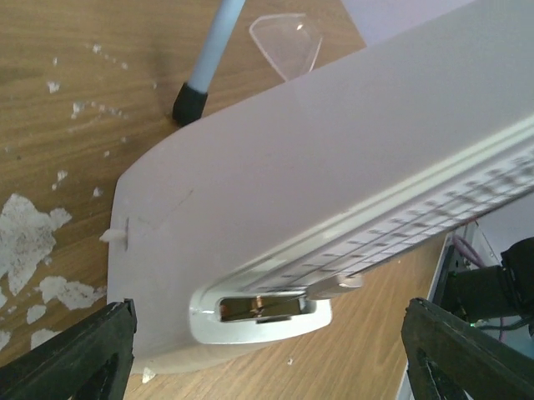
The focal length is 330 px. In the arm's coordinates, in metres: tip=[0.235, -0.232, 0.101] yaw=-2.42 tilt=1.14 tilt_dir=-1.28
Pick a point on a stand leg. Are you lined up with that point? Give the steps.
Stand leg: at (189, 103)
Spot straight below the gripper: (214, 332)
Error right in the image ≈ -0.003 m
Error up in the image ≈ 0.144 m
Image right, in the arm's axes = (cos(yaw), sin(yaw)) = (cos(-2.42), sin(-2.42)) = (-0.751, -0.661)
Image up, in the arm's axes = (-sin(yaw), cos(yaw)) = (0.661, -0.751)
Move = error right × image right + error up × image up = -0.003 × (-0.751, -0.661) + 0.144 × (0.661, -0.751) = (0.097, -0.106) m
Goal = tip + move = (0.235, -0.232) + (0.097, -0.106) = (0.332, -0.338) m
Distance to move = √(0.097² + (-0.106)²) = 0.144 m
Lined up (within 0.02 m)? 0.144 ≥ 0.02, so no
